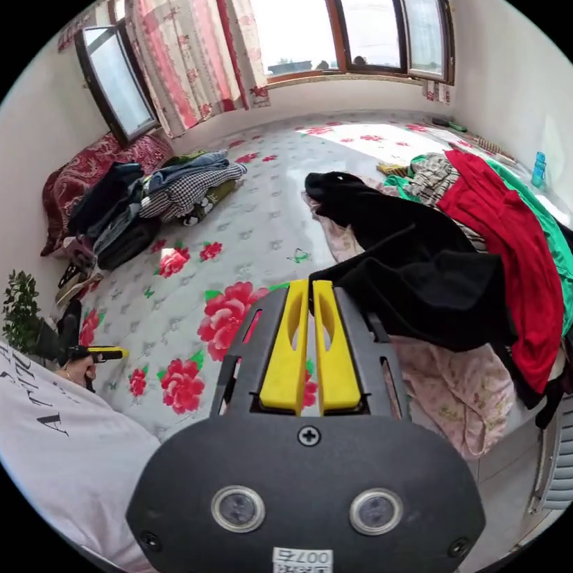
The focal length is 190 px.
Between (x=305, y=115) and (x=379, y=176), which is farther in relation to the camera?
(x=305, y=115)

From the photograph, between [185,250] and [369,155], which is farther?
[369,155]

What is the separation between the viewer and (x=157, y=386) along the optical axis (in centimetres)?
38.5

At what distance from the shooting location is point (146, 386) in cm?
39.2

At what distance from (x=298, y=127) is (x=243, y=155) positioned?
20.53 inches

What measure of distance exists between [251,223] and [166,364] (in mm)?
482

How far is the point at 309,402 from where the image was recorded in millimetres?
307

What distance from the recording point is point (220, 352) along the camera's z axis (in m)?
0.40

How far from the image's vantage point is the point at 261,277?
18.84 inches

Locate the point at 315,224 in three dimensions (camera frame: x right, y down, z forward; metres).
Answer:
(0.082, -0.180, 0.540)

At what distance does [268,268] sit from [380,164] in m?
0.64

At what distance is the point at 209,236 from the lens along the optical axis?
63.4 cm

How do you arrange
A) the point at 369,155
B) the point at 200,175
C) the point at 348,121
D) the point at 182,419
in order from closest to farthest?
the point at 182,419 → the point at 200,175 → the point at 369,155 → the point at 348,121

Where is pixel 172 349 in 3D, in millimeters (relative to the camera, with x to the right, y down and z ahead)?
(-289, 158, 430)

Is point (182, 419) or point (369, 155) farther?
point (369, 155)

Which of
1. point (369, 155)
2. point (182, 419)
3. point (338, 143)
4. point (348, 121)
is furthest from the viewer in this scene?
point (348, 121)

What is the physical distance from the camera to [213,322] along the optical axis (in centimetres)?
44.2

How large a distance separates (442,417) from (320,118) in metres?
1.89

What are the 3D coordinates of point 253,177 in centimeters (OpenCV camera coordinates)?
(-15.7, -49.2, 80.3)

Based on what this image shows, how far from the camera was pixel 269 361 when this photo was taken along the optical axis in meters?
0.07

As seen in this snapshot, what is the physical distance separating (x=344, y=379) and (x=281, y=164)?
983mm

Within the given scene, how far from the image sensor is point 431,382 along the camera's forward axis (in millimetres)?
253

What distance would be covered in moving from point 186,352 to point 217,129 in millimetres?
1748
